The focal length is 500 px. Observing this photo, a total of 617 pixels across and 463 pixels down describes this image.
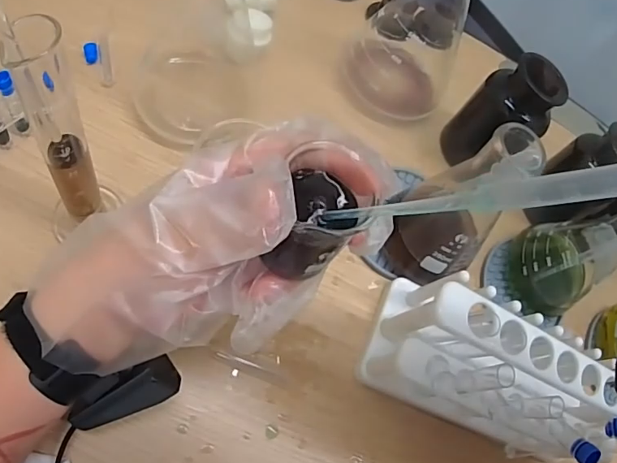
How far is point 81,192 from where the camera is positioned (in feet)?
0.914

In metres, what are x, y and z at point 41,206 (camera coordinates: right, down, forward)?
(-0.196, -0.020, 0.333)

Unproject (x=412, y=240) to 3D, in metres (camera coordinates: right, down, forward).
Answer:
(0.079, 0.007, 0.374)

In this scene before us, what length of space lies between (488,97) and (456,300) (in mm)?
200

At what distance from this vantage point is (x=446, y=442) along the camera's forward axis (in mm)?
362

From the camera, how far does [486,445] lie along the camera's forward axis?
36.8cm

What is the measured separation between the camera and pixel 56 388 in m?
0.222

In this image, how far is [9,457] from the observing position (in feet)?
0.750

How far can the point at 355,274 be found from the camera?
38.6cm

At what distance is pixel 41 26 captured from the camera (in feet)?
1.276

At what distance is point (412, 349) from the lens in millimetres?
296

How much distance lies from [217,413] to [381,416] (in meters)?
0.123

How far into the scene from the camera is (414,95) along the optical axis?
0.450 meters

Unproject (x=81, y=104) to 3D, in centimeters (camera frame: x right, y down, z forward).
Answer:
(-18.4, -10.6, 37.2)

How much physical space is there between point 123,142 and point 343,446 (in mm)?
285
